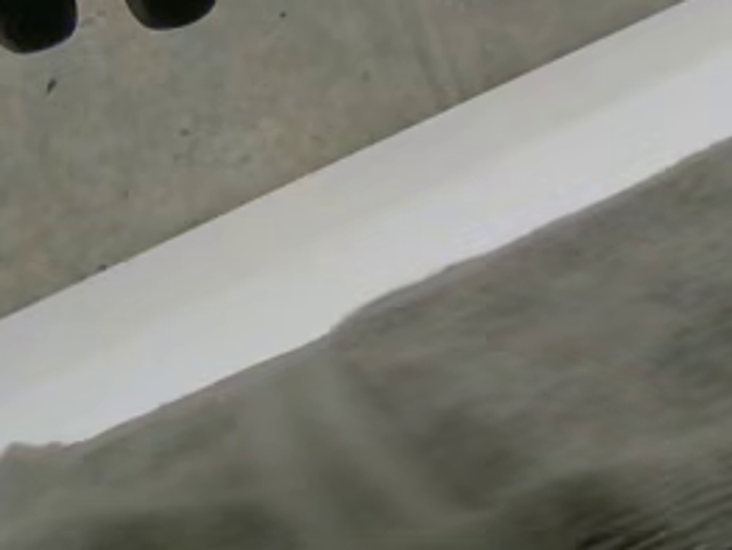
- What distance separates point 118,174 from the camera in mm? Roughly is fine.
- about 617 mm
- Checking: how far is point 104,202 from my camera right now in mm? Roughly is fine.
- about 617 mm
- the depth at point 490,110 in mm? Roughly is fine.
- about 635 mm
